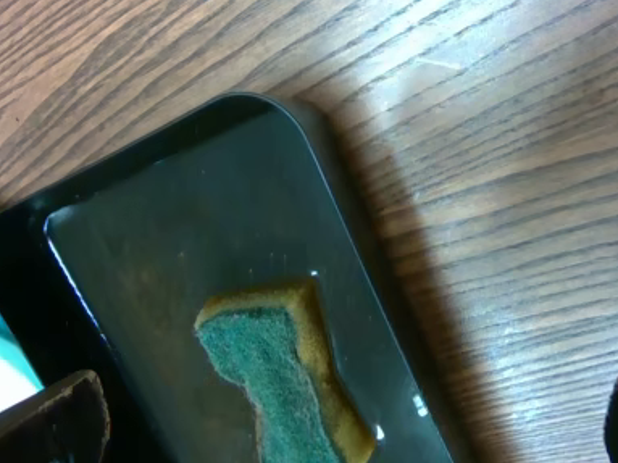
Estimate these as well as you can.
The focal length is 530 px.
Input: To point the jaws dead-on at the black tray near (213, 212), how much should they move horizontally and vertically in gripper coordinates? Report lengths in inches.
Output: Left 2.5 in / down 1.1 in
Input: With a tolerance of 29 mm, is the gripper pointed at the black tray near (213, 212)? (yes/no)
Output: No
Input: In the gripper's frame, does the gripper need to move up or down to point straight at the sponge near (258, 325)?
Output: Down
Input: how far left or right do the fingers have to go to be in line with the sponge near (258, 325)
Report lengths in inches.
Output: Left 1.6 in
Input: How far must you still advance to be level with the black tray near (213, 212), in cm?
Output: 14.4 cm
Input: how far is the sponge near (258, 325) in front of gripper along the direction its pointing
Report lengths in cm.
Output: 10.6 cm
